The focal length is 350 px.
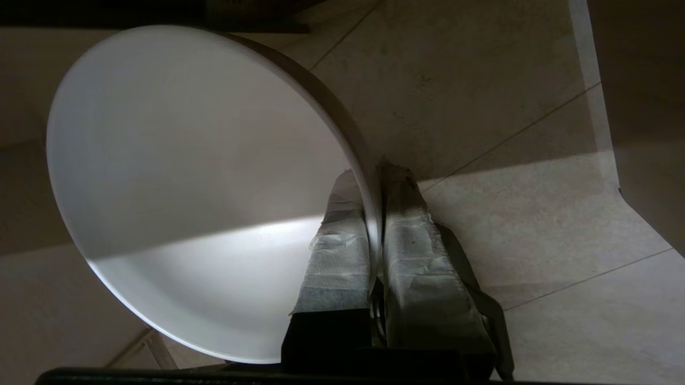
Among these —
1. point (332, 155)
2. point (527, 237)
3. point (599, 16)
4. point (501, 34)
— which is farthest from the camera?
point (527, 237)

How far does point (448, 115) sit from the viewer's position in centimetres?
64.4

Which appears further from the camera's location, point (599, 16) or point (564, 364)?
point (564, 364)

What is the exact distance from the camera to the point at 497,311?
0.533m

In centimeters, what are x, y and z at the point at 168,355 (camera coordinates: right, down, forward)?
(-63.5, 58.0, 123.3)

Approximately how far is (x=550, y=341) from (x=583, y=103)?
528 millimetres

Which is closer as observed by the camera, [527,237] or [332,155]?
[332,155]

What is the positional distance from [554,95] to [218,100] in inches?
24.17

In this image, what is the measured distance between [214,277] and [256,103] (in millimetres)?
85

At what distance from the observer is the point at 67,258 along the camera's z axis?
978mm

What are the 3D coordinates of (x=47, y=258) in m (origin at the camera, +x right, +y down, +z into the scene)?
(-0.813, 0.173, 0.934)

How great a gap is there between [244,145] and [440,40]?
55.5 cm

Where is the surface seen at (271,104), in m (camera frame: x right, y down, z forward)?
(-0.028, -0.034, 0.130)

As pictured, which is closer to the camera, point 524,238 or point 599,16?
point 599,16

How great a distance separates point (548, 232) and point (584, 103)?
250 mm

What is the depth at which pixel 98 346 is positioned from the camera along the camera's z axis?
102.3cm

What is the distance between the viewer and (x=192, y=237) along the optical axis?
0.532 ft

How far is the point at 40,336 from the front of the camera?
2.944ft

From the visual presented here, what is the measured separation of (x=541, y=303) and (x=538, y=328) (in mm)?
69

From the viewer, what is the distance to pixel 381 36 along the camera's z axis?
25.03 inches

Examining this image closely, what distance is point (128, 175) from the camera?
0.477ft

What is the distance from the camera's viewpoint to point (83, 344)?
3.238 feet

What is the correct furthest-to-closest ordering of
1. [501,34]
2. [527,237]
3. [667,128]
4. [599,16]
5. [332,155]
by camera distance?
[527,237] > [501,34] > [599,16] > [667,128] > [332,155]
